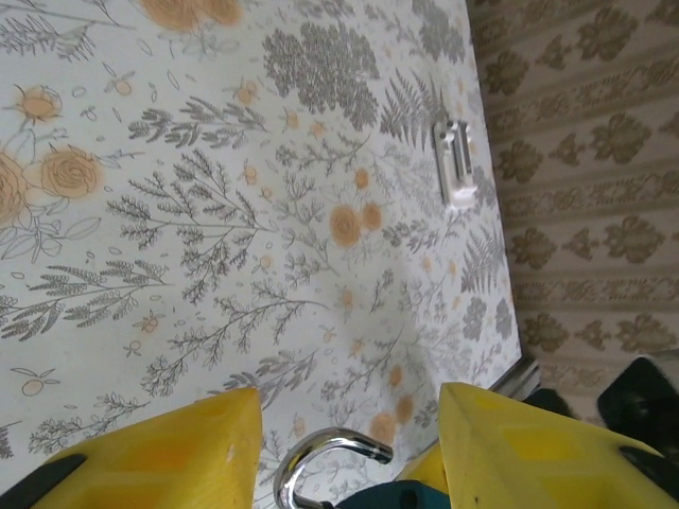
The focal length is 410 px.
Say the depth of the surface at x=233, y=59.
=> It's 31.4 cm away.
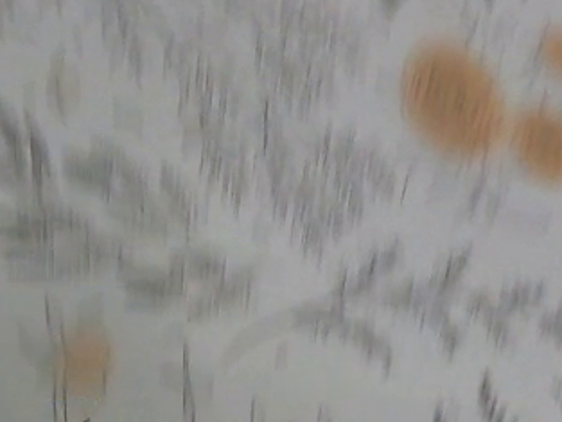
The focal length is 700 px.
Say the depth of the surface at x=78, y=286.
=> It's 18.1 cm away.
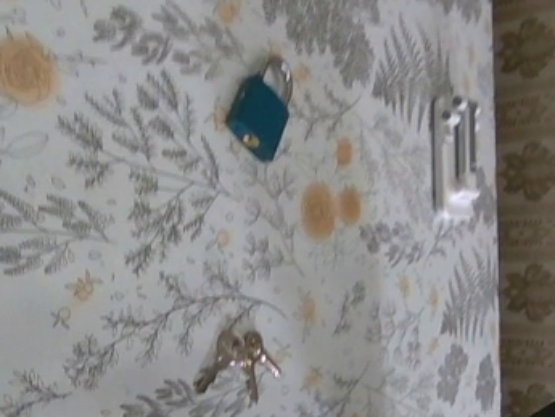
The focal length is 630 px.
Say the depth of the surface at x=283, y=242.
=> It's 40.2 cm away.
